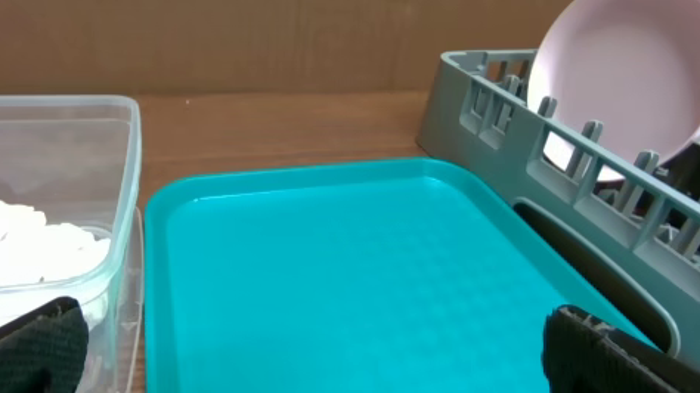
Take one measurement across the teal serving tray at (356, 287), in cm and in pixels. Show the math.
True size ≈ 30.8 cm
Opposite edges: (146, 288), (592, 288)
Size in the image = 592 − 146 = 446 px
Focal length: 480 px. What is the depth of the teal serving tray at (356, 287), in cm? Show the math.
Distance = focal length × true size / size in the image = 480 × 30.8 / 446 = 33.1 cm
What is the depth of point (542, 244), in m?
0.376
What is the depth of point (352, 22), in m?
0.612
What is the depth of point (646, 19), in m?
0.403
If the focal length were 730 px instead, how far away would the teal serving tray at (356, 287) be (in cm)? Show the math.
Distance = focal length × true size / size in the image = 730 × 30.8 / 446 = 50.4 cm
